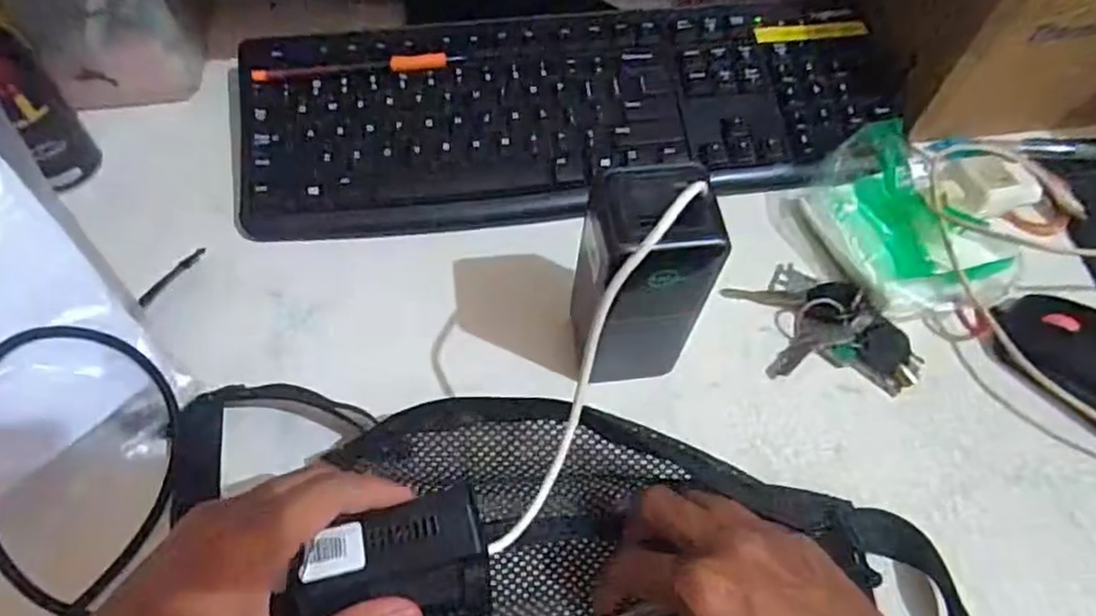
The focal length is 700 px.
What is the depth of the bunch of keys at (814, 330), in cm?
41.2
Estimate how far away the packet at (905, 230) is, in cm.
42.4
